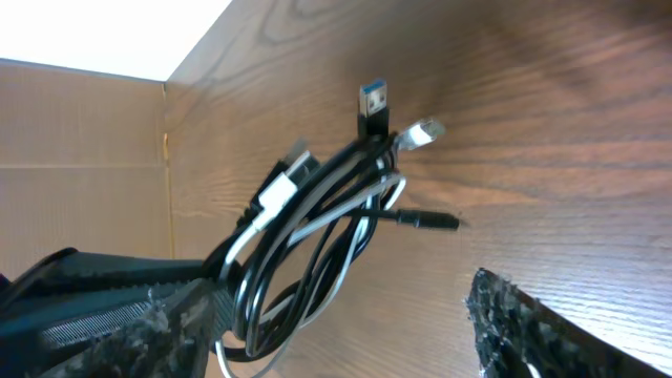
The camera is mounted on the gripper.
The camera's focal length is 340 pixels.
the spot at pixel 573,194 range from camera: 19.9 cm
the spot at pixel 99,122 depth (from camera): 79.6 cm
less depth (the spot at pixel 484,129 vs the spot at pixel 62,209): the spot at pixel 484,129
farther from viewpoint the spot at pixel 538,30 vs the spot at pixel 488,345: the spot at pixel 538,30
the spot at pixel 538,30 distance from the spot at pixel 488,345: 20.7 cm
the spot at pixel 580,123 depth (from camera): 19.6 cm
